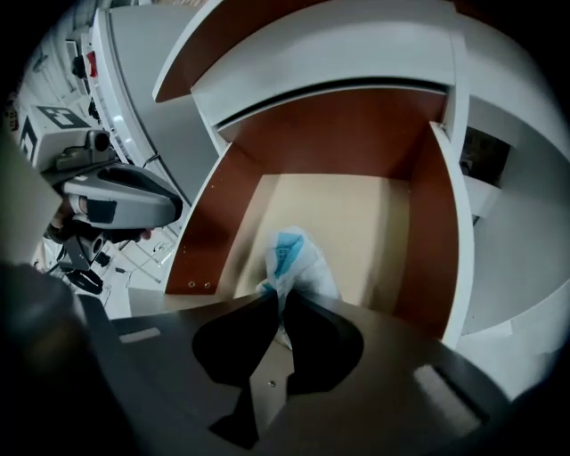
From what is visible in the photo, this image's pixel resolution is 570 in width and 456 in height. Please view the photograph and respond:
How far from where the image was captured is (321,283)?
0.105 m

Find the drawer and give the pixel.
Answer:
(427, 223)

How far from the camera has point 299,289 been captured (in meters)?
0.104

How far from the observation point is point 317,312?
7.0 cm

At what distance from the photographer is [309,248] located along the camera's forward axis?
4.25 inches
